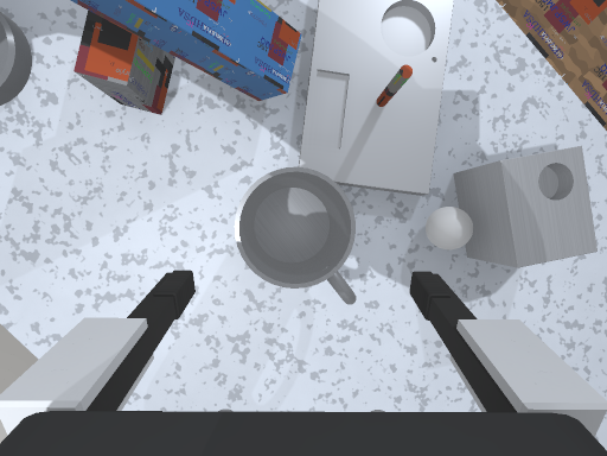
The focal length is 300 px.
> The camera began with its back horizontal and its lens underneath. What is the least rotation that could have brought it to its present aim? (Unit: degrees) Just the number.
4
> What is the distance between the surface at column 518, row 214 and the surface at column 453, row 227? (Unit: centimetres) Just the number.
4.7
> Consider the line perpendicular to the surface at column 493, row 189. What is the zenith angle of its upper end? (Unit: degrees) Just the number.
90
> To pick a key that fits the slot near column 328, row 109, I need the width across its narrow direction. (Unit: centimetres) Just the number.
2.9
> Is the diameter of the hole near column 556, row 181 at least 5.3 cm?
No.
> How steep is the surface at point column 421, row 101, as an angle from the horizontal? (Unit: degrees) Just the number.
0
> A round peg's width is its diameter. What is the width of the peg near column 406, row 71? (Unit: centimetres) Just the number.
1.0
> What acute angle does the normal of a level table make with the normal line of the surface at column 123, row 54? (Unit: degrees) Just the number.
0
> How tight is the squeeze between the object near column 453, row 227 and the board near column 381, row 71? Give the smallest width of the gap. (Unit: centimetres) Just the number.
1.6
